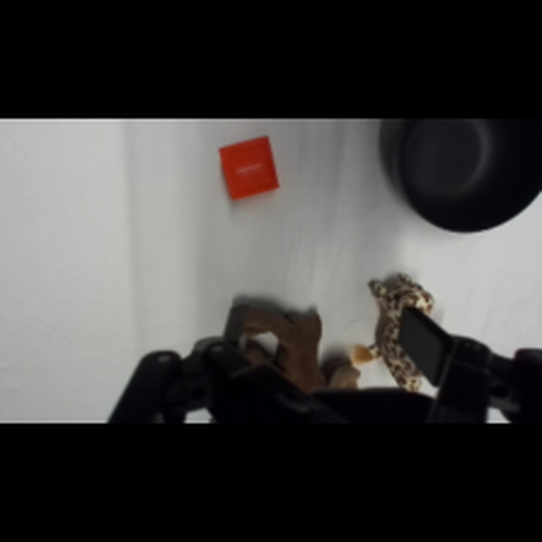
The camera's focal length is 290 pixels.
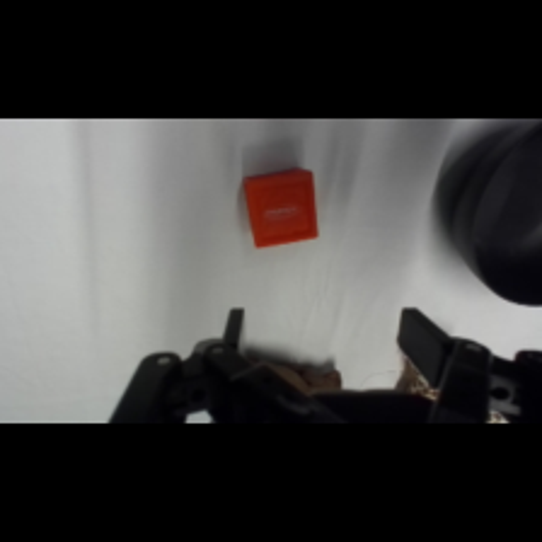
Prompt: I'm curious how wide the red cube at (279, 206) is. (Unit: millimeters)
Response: 51

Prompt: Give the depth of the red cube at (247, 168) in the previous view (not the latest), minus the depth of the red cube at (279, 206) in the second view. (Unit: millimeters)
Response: 83

